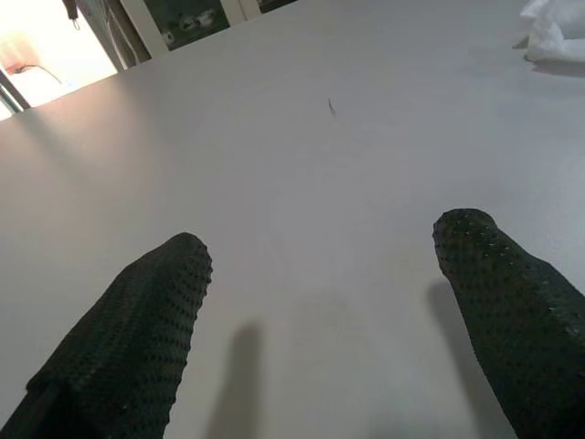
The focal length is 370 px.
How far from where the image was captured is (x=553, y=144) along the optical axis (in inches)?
7.30

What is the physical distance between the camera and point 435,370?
0.391 feet

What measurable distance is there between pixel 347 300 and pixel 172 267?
89mm

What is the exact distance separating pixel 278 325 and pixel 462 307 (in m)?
0.083

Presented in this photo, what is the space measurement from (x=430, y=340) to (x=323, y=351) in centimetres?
3.8

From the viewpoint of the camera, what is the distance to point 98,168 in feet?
1.140

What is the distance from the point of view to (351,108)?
271 mm

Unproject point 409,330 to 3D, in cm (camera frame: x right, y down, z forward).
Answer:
(4.1, 3.9, 13.2)

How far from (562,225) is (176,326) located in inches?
5.98

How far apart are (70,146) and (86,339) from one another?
437 millimetres

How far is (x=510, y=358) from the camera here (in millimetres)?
68

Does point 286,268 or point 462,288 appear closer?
point 462,288

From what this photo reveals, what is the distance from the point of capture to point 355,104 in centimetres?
27.2

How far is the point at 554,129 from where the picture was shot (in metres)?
0.194

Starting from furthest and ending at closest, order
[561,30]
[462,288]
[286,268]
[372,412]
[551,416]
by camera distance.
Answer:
[561,30]
[286,268]
[372,412]
[462,288]
[551,416]

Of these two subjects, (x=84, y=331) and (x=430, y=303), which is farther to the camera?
(x=430, y=303)

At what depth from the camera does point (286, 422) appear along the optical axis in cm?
12.4

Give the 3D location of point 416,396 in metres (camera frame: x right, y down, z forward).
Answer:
(0.038, 0.055, 0.116)

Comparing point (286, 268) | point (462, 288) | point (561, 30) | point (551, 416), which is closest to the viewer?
point (551, 416)

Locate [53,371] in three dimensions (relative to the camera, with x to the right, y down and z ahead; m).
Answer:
(-0.037, 0.023, 0.057)

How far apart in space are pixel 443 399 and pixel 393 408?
15 mm

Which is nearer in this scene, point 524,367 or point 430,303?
point 524,367

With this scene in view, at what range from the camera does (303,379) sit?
0.436 ft
